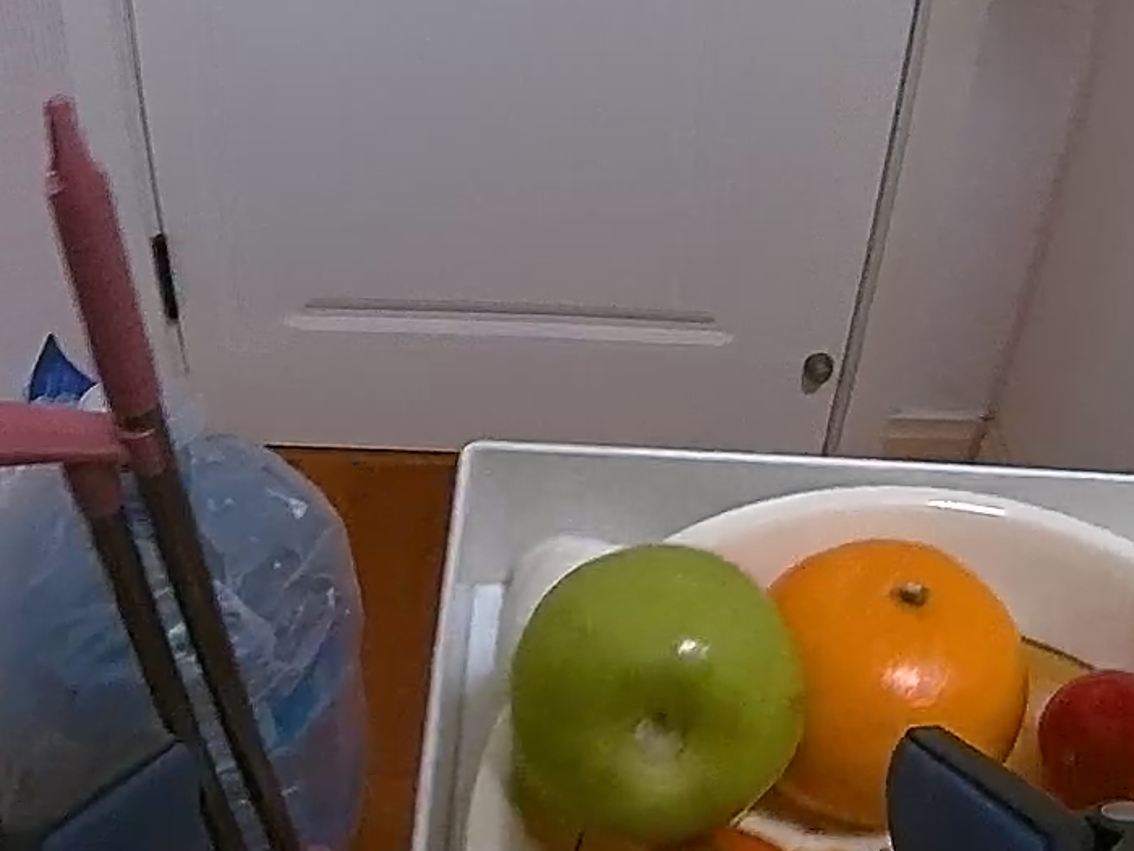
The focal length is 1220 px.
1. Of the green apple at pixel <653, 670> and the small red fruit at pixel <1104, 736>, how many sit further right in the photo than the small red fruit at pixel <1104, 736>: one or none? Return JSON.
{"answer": "none"}
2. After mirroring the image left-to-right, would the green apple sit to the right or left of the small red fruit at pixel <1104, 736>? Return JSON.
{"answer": "right"}
